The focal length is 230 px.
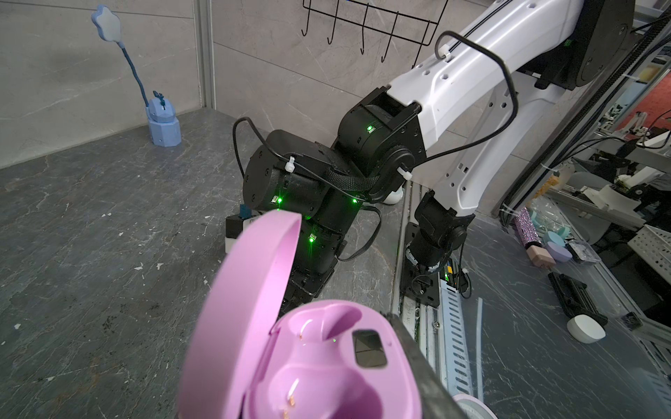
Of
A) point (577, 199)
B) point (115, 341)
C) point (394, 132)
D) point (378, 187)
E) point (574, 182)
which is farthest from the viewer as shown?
point (574, 182)

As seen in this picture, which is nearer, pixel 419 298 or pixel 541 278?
pixel 419 298

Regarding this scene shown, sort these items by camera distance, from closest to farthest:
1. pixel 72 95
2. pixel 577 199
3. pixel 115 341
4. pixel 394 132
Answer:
pixel 394 132, pixel 115 341, pixel 72 95, pixel 577 199

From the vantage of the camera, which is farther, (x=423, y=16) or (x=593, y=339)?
(x=423, y=16)

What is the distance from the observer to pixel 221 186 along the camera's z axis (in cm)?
51.6

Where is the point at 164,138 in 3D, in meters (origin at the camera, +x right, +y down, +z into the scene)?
(-0.408, -0.134, 0.558)

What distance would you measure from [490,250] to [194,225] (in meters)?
0.66

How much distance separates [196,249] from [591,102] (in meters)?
0.85

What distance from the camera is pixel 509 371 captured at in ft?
1.20

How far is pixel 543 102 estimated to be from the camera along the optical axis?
283 millimetres

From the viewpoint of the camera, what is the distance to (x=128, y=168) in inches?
19.02

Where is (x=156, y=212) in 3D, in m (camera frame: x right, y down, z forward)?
(-0.321, 0.024, 0.420)

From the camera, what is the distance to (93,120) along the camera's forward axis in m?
0.54

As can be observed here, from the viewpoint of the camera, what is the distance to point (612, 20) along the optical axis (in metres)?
0.22

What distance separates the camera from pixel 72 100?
0.49m

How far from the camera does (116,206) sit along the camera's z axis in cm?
40.8

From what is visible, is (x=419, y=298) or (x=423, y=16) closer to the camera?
(x=419, y=298)

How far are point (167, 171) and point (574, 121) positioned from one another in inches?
36.34

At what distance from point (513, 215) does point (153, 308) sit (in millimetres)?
842

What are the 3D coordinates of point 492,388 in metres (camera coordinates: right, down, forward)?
(0.227, 0.257, 0.339)

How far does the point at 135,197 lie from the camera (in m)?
0.43

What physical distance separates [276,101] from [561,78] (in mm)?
702

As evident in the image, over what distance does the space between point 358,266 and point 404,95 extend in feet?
1.01
